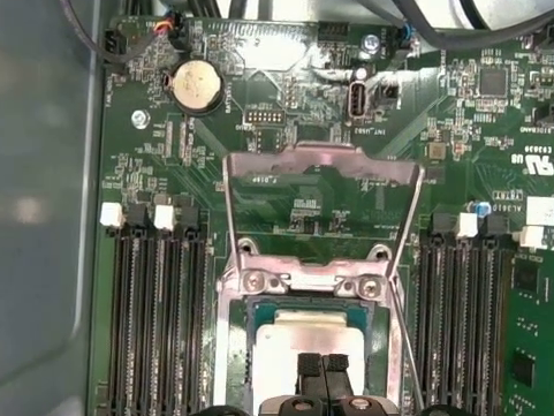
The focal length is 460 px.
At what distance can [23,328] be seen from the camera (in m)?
0.152

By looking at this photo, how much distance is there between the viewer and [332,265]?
0.604ft

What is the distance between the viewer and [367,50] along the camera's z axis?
18.7 centimetres

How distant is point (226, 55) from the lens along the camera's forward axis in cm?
19.1

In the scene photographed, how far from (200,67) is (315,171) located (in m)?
0.062

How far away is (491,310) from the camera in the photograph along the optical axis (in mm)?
181

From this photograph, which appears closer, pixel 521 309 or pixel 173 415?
pixel 521 309

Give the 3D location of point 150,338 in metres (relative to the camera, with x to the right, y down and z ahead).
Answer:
(-0.051, 0.053, 0.189)

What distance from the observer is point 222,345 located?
18.8 centimetres

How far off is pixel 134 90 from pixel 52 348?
10.5cm

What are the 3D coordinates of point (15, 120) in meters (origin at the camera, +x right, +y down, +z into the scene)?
(-0.079, -0.027, 0.140)

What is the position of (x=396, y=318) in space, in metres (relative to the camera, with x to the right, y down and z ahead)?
(0.049, 0.045, 0.184)

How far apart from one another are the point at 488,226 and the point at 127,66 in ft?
0.521

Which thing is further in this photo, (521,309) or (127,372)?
(127,372)

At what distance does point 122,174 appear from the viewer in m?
0.193

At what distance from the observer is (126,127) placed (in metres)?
0.193

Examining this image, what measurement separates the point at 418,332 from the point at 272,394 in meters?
0.063

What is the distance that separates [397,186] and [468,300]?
54 mm

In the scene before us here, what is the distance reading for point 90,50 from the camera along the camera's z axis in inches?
7.24
